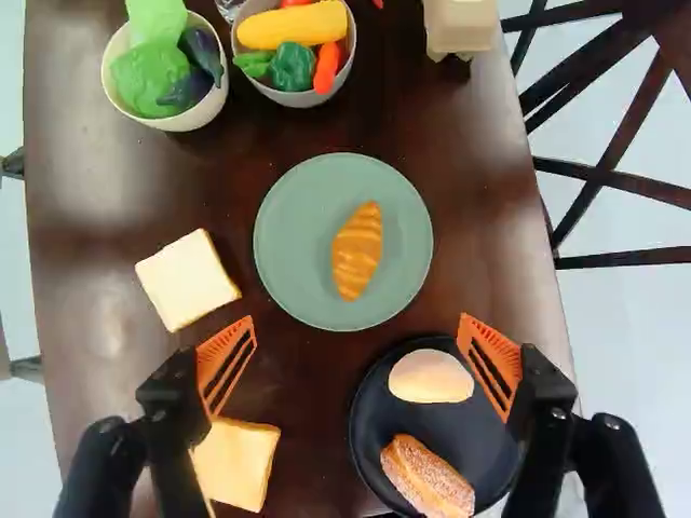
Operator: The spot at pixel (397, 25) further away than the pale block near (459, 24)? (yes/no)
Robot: yes
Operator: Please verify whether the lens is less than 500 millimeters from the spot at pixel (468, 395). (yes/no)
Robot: yes
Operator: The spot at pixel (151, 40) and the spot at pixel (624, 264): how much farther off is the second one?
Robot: 171 millimeters
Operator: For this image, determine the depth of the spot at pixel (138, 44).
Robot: 294 millimeters
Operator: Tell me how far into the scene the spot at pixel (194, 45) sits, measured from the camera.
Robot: 319 millimeters
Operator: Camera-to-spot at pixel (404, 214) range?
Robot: 381 millimeters
